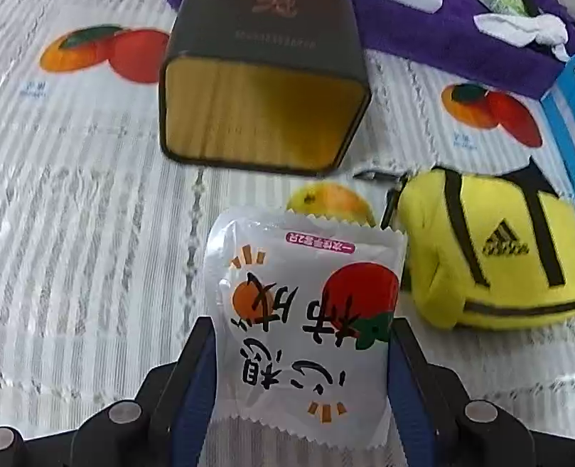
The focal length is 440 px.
1. How far is the dark square tin at (263, 57) from where the picture was taken? Reply in plain English.
Roughly 0.146 m from the viewpoint.
2. Which lies at the greater depth: the surface at (407, 307) or the purple towel at (450, 22)? Reply in plain English.
I think the purple towel at (450, 22).
3. From the camera, how far is the surface at (57, 224)? Reply in plain English.
I'd estimate 0.164 m.
4. What is the depth value of the white snack packet at (303, 301)? Reply in plain English.
It's about 0.112 m away.
